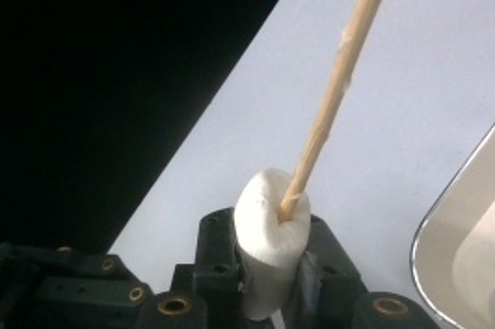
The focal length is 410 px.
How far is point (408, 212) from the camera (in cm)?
18.5
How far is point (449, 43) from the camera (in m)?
0.212
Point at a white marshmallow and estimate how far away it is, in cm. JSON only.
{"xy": [272, 240], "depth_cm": 8.8}
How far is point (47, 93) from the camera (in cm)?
85.8
